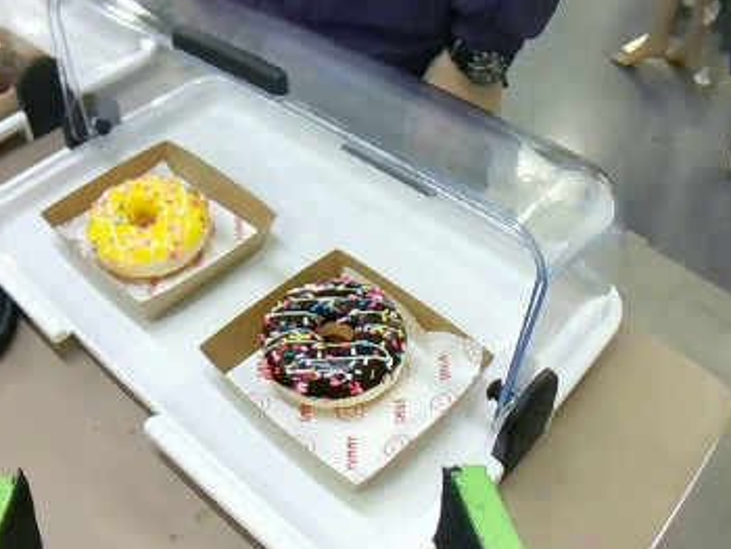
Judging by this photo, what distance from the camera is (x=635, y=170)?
2.128 meters

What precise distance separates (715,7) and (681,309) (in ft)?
4.233

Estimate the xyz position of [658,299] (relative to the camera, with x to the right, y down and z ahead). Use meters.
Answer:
(0.729, 0.065, 1.777)

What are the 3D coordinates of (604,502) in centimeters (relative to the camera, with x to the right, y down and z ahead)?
(15.1, 14.1, 44.2)

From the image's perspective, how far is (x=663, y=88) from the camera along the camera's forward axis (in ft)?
8.042

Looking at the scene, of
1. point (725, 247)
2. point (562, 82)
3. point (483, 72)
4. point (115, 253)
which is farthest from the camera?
point (562, 82)

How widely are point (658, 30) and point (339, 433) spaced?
2.391 m

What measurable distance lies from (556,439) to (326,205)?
266 millimetres

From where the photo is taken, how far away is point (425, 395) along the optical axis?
48.3cm

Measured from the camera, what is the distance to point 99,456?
45.1 cm

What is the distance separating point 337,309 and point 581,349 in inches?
6.46

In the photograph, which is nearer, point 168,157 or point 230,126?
point 168,157

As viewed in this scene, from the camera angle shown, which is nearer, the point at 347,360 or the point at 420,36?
the point at 347,360

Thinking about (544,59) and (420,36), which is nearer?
(420,36)

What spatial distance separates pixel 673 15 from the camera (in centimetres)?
233.0

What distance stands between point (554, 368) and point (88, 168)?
423mm

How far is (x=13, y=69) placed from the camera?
705 mm

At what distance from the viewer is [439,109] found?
1.382 feet

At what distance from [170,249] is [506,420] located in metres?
0.268

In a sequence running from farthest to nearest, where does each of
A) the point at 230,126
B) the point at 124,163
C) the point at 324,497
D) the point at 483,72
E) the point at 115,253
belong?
the point at 483,72 → the point at 230,126 → the point at 124,163 → the point at 115,253 → the point at 324,497

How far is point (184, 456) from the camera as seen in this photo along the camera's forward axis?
16.71 inches

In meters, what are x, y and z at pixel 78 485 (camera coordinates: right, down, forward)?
(-0.177, 0.134, 0.435)

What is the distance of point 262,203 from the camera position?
571 millimetres
